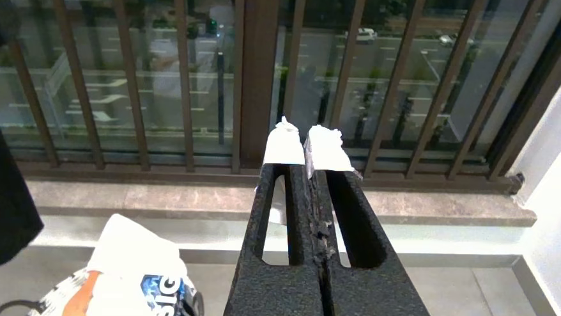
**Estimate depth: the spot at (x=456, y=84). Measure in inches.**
Close to 40.4 in.

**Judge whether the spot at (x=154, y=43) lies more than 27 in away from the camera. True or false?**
True

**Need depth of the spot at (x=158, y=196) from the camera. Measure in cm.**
The camera is 112.7 cm from the spot at (x=158, y=196).

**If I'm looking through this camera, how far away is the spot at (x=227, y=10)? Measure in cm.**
The camera is 87.2 cm from the spot at (x=227, y=10).

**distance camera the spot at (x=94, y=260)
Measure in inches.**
The depth is 35.1 in.

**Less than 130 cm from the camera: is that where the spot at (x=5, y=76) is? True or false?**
True

